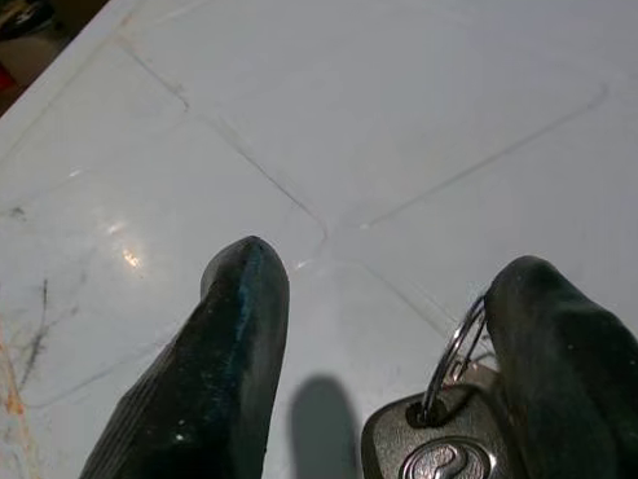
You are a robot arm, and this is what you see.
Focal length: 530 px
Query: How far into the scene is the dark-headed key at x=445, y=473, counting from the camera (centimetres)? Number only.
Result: 10
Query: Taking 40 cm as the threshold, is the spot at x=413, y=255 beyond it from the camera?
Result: no
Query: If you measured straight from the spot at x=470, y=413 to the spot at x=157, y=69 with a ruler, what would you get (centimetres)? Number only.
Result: 23
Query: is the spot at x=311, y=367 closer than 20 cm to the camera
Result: yes
